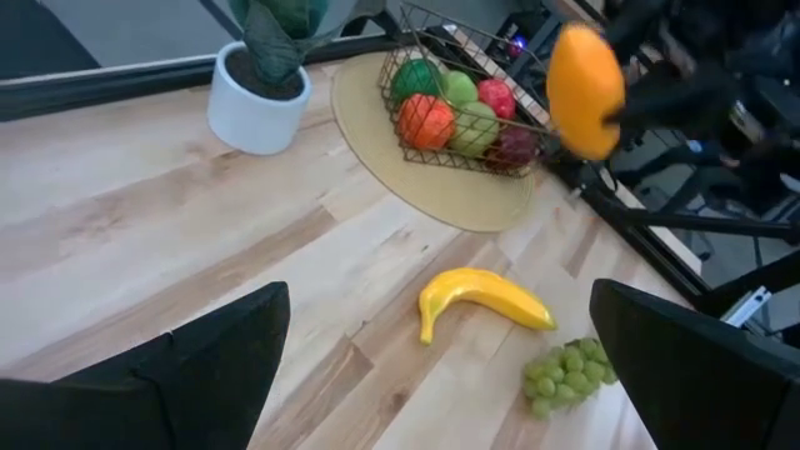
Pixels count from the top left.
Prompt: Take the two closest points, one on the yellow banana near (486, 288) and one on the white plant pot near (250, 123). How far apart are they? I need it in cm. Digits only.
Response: 21.5

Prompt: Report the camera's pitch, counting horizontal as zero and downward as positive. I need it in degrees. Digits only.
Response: 44

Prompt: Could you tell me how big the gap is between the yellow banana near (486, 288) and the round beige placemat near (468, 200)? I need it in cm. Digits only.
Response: 9.5

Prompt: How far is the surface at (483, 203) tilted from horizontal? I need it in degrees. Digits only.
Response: 0

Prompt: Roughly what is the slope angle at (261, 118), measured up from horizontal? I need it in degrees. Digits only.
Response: 88

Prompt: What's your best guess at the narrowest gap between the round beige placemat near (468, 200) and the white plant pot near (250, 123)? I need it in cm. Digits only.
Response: 9.5

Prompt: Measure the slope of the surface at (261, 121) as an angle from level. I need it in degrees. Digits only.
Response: 89

